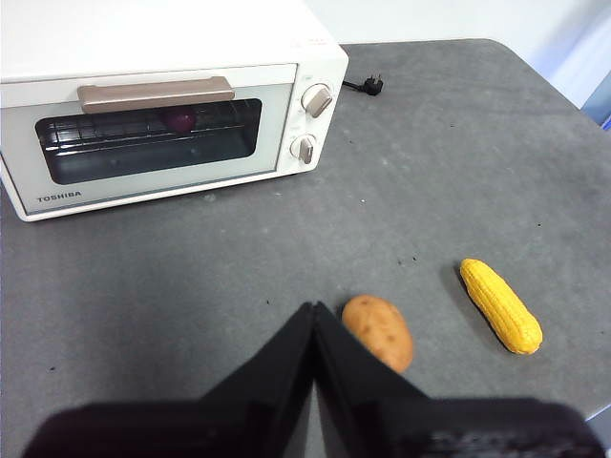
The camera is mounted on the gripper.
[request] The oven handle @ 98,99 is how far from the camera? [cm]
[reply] 36.7
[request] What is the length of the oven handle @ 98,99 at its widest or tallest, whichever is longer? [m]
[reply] 0.132
